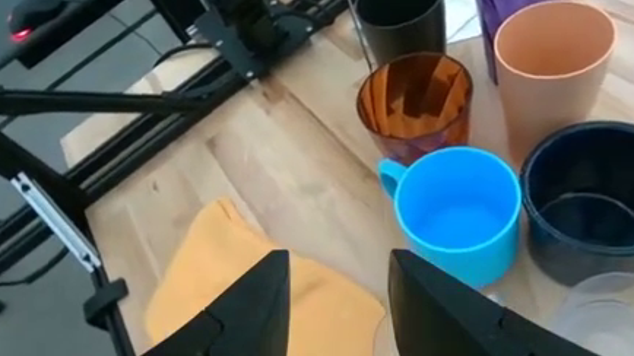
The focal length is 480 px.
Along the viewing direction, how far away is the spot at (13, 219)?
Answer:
687 millimetres.
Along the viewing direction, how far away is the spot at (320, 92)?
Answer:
638 millimetres.
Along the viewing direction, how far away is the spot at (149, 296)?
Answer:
551 millimetres.
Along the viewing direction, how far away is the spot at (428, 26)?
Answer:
408 millimetres.
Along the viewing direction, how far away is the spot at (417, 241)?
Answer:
336 millimetres.
